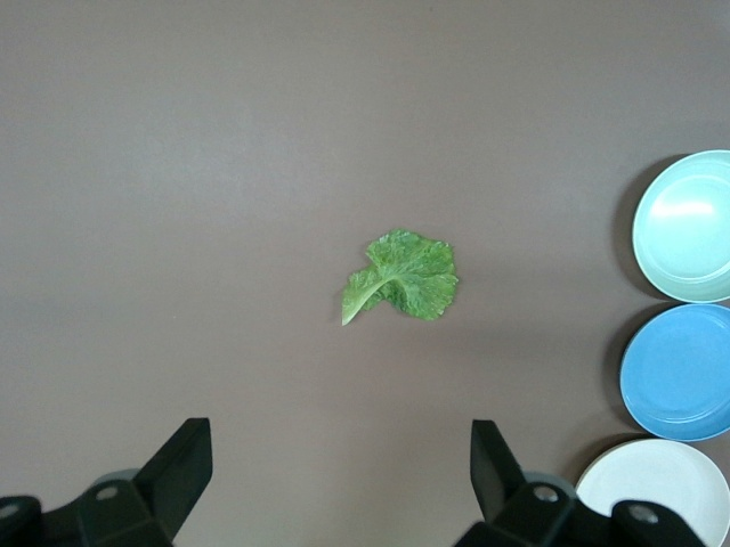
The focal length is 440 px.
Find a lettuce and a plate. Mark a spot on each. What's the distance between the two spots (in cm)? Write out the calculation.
Lettuce: at (408, 274), depth: about 58.8 cm
Plate: at (682, 211), depth: about 58.1 cm
Gap in the image plane: about 37.2 cm
Depth gap = 58.8 - 58.1 = 0.7 cm
Total distance = sqrt(gap in the image plane^2 + depth gap^2) = sqrt(37.2^2 + 0.7^2) = 37.2 cm
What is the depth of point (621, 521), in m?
0.093
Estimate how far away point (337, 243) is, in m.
0.602
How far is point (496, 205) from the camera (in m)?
0.594
